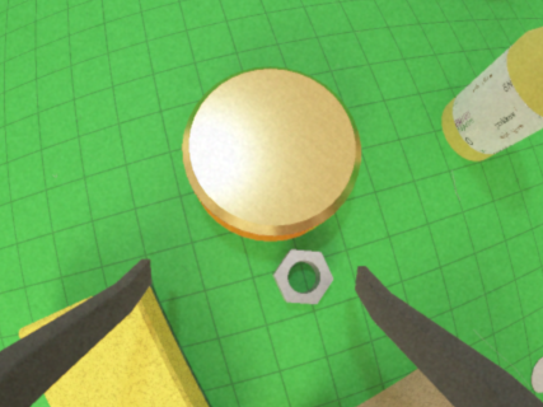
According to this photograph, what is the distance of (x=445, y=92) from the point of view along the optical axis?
8.97 inches

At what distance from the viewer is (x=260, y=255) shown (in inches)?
7.90

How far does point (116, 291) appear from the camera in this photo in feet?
0.392

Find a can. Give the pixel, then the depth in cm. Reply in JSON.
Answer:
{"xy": [271, 153], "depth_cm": 17.5}

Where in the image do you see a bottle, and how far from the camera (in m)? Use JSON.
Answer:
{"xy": [534, 83], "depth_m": 0.138}

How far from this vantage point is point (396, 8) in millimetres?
238

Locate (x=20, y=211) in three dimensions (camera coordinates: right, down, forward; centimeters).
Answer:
(-14.7, 0.4, 19.5)

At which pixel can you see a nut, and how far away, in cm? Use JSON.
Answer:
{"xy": [319, 276], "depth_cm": 18.9}

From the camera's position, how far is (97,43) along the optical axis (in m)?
0.218

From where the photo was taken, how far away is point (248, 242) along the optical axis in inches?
7.93

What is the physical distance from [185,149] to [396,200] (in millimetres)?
118

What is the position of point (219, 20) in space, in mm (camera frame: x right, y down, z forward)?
(-32, -116, 226)

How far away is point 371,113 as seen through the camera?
0.723 ft

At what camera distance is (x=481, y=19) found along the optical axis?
24.4 centimetres

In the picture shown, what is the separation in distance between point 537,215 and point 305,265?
162mm
